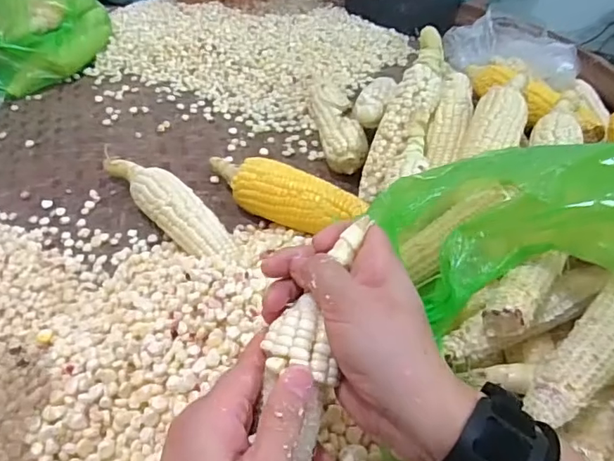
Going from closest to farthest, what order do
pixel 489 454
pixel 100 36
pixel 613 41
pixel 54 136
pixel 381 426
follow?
pixel 489 454 < pixel 381 426 < pixel 54 136 < pixel 100 36 < pixel 613 41

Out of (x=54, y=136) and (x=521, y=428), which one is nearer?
(x=521, y=428)

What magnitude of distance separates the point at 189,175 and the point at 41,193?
0.162 m

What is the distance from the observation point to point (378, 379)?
0.261 metres

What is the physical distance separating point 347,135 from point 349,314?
0.354m

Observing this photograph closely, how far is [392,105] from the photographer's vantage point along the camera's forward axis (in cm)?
57.5

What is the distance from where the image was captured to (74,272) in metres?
0.501

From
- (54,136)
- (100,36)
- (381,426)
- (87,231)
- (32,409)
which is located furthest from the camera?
(100,36)

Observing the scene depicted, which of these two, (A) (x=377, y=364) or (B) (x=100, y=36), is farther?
(B) (x=100, y=36)

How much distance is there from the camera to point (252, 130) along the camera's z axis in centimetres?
67.7

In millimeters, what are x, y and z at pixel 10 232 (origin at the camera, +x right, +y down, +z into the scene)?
(-297, 2, 530)

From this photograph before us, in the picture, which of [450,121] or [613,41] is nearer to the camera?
[450,121]

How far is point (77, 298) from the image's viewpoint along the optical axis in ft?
1.547

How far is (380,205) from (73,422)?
25.9 centimetres

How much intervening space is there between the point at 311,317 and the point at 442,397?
0.257 feet

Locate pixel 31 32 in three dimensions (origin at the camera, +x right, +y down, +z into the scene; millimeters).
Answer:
(-399, -287, 766)

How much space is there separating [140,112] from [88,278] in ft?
0.955

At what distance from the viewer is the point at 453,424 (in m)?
0.250

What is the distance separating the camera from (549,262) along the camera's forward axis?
366mm

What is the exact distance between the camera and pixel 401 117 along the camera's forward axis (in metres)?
0.567

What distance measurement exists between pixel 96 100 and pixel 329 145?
355mm

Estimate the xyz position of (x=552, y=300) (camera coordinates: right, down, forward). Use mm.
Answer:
(172, 49, 372)

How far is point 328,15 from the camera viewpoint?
89.5 centimetres
